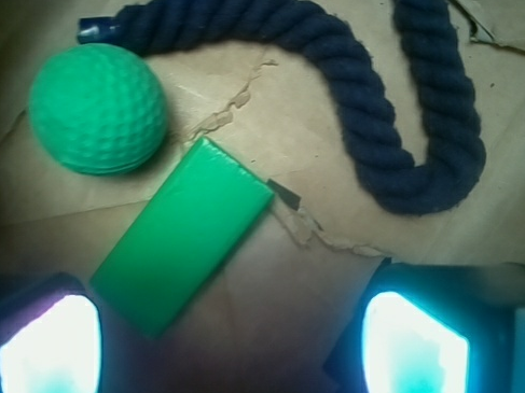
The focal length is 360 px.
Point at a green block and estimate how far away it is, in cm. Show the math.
Pixel: (181, 234)
Edges: (122, 317), (239, 164)
Apparent size = √((239 - 122)² + (317 - 164)²) = 193 px
Real size ≈ 6.2 cm
Depth = focal length × real size / apparent size = 360 × 6.2 / 193 = 11.6 cm
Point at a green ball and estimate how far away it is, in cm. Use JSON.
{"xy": [97, 108], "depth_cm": 9.5}
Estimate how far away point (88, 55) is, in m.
0.098
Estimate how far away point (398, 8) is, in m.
0.129
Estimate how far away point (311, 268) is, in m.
0.126
